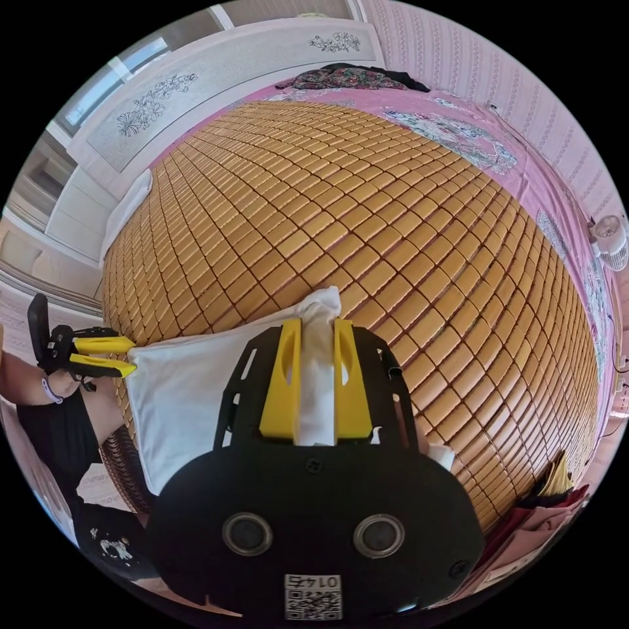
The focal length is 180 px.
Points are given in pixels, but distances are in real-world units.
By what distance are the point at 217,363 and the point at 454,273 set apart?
275 millimetres

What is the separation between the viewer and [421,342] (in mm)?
159

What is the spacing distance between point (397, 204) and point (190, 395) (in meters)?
0.333

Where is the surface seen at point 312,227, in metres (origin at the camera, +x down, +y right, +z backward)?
(-0.108, -0.004, -0.197)

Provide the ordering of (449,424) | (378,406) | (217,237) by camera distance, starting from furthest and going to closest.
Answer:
1. (217,237)
2. (449,424)
3. (378,406)

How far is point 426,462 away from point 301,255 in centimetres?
19.7

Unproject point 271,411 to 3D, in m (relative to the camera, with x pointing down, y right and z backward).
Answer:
(0.034, -0.017, -0.064)

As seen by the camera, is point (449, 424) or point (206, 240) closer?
point (449, 424)

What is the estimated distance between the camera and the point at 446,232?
17.5 centimetres

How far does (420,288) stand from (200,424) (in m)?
0.276

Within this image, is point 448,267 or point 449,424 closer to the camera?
point 449,424

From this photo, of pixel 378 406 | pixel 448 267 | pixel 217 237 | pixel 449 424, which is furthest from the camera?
pixel 217 237

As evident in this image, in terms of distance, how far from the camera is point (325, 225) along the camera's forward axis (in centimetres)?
19.6

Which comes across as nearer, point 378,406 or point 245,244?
point 378,406

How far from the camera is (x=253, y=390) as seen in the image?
0.236ft

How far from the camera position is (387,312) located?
0.557 feet

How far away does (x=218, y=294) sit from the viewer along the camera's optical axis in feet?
0.643

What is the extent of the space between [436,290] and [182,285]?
0.306 m

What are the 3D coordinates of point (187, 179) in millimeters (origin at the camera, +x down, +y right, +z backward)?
(-292, -263, -254)

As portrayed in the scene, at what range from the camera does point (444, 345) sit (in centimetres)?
15.4

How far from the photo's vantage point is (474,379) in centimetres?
14.0

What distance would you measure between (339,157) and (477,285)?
263 mm

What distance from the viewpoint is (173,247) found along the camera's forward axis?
0.730ft
